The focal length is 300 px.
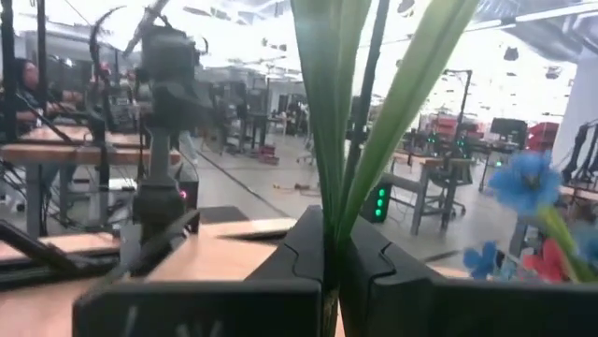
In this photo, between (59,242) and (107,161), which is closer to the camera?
(59,242)

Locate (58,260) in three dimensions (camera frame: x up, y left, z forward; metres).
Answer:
(-0.152, 0.390, 0.487)

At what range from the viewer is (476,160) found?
3.756 m

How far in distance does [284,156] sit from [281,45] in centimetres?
177.5

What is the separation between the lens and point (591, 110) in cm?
346.4

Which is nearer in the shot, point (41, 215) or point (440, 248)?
point (41, 215)

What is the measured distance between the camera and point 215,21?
177.09 inches

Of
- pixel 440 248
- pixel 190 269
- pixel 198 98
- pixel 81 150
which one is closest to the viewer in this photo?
pixel 190 269

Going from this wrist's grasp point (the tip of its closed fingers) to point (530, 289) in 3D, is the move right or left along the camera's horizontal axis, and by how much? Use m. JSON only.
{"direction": "right", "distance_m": 0.016}

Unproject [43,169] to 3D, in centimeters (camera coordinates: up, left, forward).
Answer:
(-1.3, 128.8, 151.4)

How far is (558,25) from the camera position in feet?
10.928

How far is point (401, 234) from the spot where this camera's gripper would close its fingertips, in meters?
3.414

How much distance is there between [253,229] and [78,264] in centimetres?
36.8

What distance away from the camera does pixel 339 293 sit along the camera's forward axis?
87 mm

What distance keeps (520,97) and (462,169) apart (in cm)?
109.1

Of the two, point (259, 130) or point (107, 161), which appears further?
point (259, 130)

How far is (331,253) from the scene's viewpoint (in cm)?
8.8

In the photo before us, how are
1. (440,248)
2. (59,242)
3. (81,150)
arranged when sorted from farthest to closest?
(440,248), (81,150), (59,242)

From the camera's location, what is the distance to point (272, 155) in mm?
5061

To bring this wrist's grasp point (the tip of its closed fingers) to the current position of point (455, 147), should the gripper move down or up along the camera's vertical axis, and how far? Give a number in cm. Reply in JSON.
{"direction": "up", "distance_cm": 26.5}

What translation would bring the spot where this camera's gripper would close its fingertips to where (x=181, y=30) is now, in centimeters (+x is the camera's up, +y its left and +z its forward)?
(22.2, 18.4, 33.9)

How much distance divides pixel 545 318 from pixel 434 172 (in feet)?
12.929

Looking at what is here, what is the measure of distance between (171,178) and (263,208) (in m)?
2.954

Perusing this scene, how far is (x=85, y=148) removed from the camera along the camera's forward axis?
1.513 meters

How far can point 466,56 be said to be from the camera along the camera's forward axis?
3.614 metres

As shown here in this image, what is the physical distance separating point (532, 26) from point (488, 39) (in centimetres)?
44.1

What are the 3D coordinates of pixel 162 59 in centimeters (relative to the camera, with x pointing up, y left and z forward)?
(14.7, 18.6, 41.1)
